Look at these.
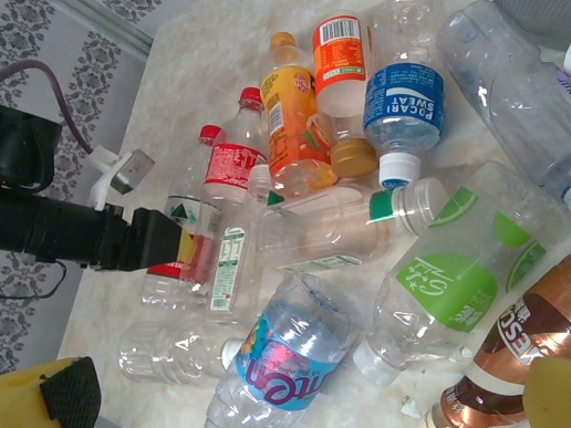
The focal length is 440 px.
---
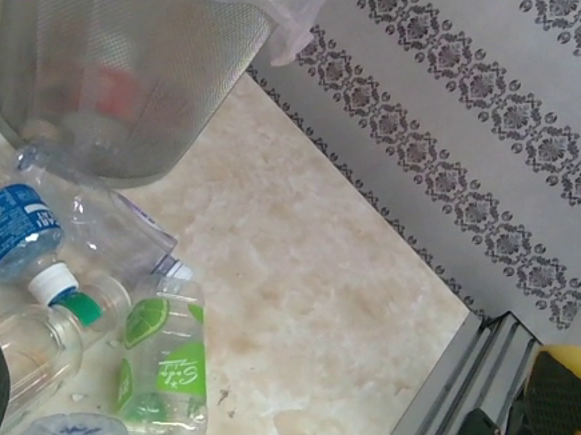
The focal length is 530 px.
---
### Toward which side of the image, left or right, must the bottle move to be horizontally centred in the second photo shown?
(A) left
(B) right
B

